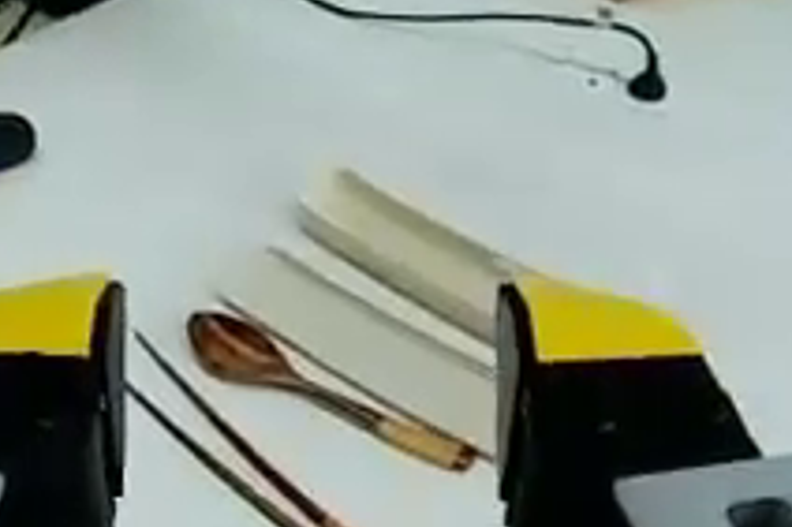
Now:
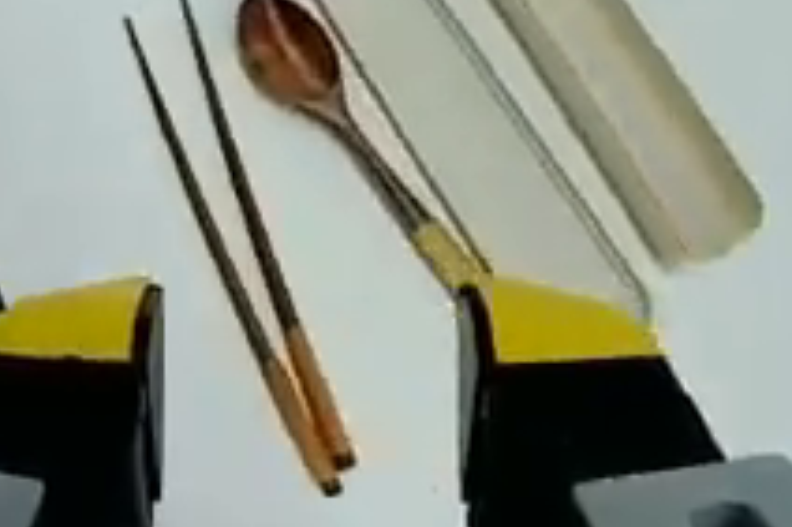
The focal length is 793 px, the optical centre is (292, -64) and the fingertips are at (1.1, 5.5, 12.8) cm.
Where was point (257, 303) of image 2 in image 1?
[285, 510]
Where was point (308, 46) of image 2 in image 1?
[248, 339]
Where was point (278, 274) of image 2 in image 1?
[294, 488]
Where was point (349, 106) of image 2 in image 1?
[294, 369]
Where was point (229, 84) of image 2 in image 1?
[199, 382]
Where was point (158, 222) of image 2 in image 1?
[182, 484]
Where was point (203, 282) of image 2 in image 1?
[240, 513]
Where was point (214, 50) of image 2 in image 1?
[178, 363]
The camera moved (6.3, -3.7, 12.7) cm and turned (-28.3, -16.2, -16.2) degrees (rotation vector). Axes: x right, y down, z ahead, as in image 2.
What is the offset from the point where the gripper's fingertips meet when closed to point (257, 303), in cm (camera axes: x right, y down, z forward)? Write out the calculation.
In image 1: (285, 510)
Lens distortion: too large to triangulate
Estimated depth ≈ 29.6 cm
Right of the camera ≈ -1.5 cm
Down from the camera ≈ 14.9 cm
Offset = (right, down, depth) - fingertips = (-1.5, 14.9, 29.6) - (1.1, 5.5, 12.8) = (-2.6, 9.4, 16.8) cm
Between the fingers? no
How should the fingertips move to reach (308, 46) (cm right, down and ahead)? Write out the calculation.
In image 1: (248, 339)
Lens distortion: too large to triangulate
Estimated depth ≈ 35.7 cm
Right of the camera = (x - centre x) · depth / focal length = (308 - 292) · 35.7 / 793 = 0.7 cm
Down from the camera = (y - centre y) · depth / focal length = (46 - (-64)) · 35.7 / 793 = 5.0 cm
Offset = (right, down, depth) - fingertips = (0.7, 5.0, 35.7) - (1.1, 5.5, 12.8) = (-0.4, -0.5, 22.9) cm
Between the fingers? no
